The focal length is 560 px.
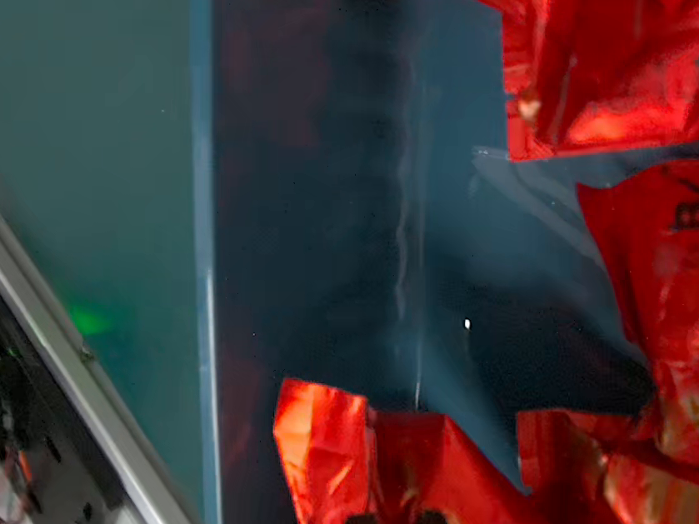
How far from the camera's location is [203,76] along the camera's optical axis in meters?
0.108

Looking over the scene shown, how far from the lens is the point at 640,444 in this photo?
0.114 m

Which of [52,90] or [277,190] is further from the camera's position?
[52,90]

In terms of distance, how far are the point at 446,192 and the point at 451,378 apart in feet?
0.168

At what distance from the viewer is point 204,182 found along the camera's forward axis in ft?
0.369

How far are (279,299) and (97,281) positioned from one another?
0.167 metres

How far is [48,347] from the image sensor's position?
280 millimetres

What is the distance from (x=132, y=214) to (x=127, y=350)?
59mm

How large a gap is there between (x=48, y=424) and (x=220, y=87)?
226mm

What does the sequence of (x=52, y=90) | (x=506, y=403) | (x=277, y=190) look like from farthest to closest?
(x=52, y=90) → (x=506, y=403) → (x=277, y=190)

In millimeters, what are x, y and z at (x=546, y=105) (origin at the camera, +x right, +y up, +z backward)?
(37, 28, -104)

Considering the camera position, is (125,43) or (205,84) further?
(125,43)

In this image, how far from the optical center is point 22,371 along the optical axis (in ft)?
0.928

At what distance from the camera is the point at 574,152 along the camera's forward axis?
0.355ft

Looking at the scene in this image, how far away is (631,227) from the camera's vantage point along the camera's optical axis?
10.6cm

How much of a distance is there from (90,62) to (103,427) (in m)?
0.154

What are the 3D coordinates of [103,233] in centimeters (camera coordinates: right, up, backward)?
(-11.2, 1.3, -25.7)

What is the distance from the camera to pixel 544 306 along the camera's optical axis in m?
0.147

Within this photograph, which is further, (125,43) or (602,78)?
(125,43)

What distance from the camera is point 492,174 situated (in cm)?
15.1

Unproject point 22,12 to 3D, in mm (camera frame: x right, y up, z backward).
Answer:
(-160, 114, -274)

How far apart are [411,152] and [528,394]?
0.233ft

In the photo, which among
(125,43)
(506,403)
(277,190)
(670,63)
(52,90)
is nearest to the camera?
(670,63)
